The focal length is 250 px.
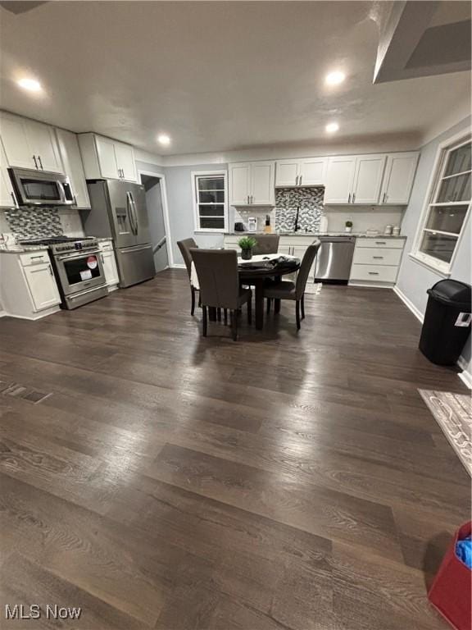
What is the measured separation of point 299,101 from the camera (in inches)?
113

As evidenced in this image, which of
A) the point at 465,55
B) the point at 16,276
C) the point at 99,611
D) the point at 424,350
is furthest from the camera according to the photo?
the point at 16,276

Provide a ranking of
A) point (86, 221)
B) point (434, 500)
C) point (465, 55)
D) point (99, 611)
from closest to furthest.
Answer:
point (99, 611), point (434, 500), point (465, 55), point (86, 221)

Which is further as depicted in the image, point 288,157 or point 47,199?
point 288,157

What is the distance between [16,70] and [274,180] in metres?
3.88

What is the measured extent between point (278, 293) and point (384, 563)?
92.1 inches

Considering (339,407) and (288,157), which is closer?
(339,407)

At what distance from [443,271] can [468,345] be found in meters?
0.98

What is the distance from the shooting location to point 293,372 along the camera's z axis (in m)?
2.29

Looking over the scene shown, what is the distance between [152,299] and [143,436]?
2908 millimetres

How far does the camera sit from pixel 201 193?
5793mm

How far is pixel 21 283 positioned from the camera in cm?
330

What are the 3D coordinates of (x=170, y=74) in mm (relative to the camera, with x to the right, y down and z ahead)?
(-588, -2172, 2291)

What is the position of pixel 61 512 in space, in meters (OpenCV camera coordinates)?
(-0.86, 0.97, 1.24)

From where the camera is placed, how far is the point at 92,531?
117 cm

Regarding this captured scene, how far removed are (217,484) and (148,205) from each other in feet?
20.5

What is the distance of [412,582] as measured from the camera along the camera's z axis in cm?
100

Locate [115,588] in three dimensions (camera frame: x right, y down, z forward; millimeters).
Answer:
(-470, 1064, 987)

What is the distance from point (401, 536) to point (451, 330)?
1804 mm

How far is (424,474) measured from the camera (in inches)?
55.4

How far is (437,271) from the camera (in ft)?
9.77

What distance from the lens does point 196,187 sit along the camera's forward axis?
572 cm

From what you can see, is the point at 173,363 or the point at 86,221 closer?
the point at 173,363
